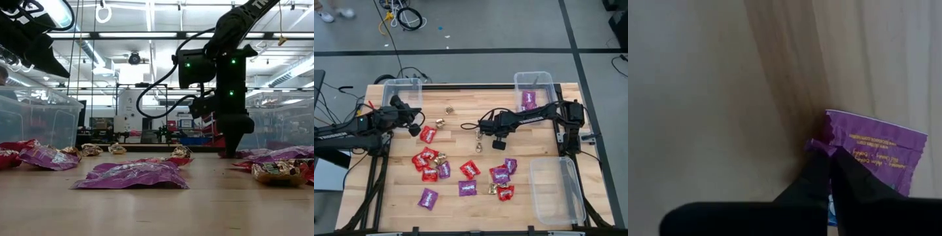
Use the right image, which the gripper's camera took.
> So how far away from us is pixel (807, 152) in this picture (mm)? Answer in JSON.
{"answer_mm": 110}
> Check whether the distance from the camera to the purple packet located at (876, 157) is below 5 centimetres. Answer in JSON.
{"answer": false}
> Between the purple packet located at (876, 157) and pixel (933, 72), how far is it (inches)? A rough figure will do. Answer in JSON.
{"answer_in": 2}
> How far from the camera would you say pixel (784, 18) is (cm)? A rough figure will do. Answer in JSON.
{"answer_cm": 9}
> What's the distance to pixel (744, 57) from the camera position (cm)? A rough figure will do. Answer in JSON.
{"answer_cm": 9}
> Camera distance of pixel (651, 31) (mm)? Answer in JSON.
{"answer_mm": 82}
